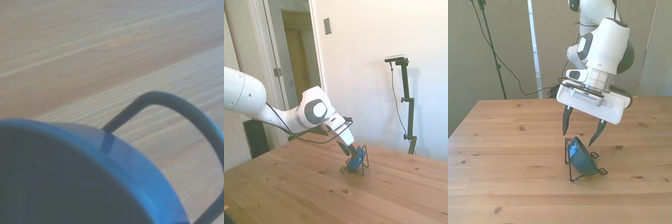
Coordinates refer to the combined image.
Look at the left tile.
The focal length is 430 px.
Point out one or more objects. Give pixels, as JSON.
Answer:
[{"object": "bowl", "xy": [60, 220]}, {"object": "pot", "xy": [220, 158]}]

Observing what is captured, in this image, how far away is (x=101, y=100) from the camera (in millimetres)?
295

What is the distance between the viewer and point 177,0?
354 mm

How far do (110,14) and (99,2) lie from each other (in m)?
0.014

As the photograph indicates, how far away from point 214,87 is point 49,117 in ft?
0.415

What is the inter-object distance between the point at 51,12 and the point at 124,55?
6.4 centimetres

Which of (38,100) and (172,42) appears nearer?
(38,100)

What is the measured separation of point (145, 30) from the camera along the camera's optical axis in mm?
333

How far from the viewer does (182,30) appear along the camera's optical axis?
13.45 inches

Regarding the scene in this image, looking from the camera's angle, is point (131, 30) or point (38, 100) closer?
point (38, 100)

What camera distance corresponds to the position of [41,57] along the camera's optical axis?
299 millimetres

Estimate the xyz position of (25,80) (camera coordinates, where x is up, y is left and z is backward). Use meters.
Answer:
(0.022, 0.058, -0.287)

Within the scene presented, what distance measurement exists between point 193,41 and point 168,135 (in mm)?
87

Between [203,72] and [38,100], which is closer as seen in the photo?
[38,100]

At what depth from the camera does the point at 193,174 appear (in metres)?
0.286

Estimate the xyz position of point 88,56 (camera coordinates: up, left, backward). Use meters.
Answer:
(0.040, 0.017, -0.309)

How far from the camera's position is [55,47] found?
305 mm

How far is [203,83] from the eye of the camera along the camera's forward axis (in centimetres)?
32.3
